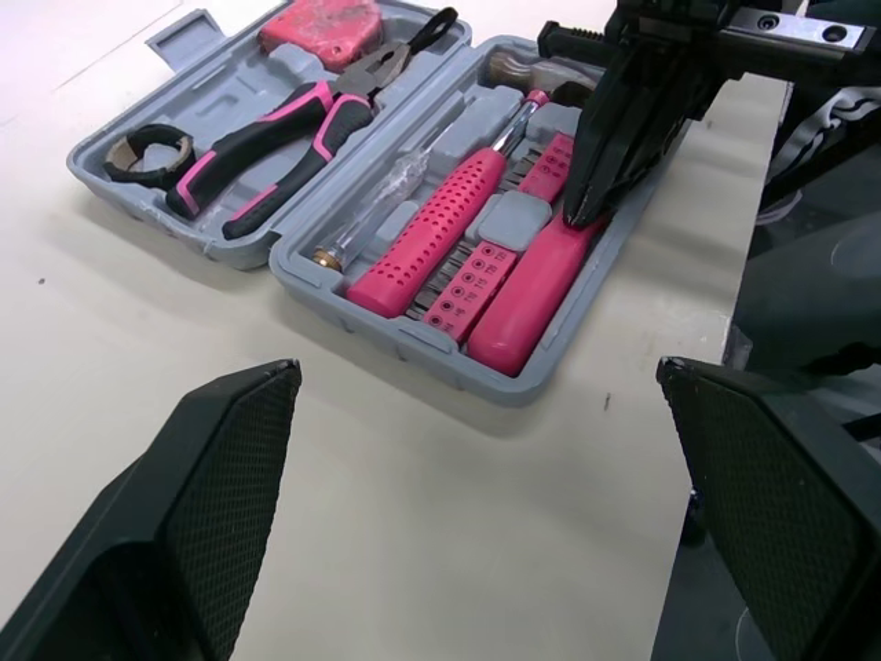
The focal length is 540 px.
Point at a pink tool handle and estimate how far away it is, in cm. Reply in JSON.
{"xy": [393, 281], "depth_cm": 20.1}
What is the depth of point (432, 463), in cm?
18.1
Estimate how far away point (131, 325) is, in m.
0.223
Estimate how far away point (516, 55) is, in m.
0.290
